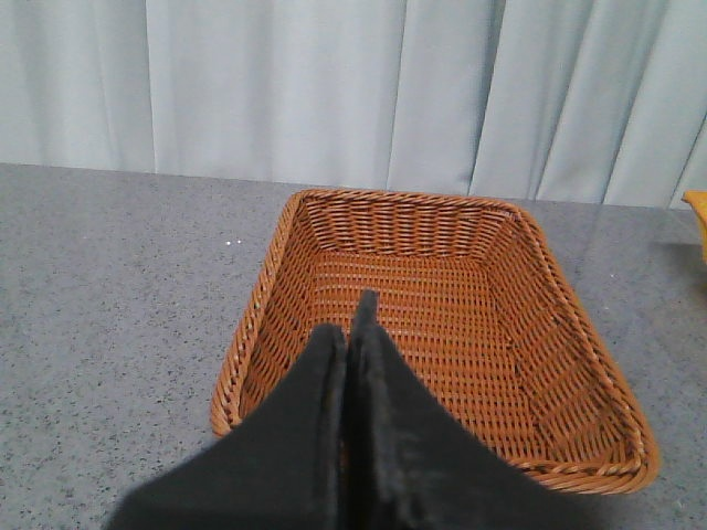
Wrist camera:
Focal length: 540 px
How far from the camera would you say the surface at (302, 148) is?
I'd say 726 mm.
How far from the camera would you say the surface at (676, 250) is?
I'd say 649 mm.
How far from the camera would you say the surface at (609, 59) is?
I'd say 668 mm.
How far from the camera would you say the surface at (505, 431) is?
I'd say 366 mm.
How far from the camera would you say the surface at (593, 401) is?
I'd say 339 mm.
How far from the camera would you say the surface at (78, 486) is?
I'd say 320 mm.
